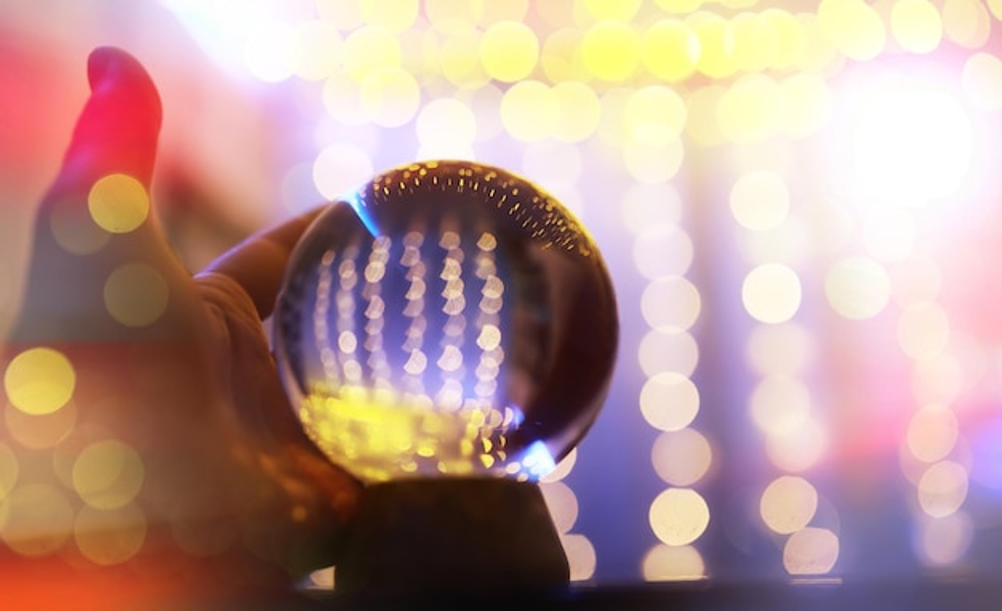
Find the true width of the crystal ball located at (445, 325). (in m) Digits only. 0.080
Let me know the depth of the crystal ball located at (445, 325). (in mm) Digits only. 358
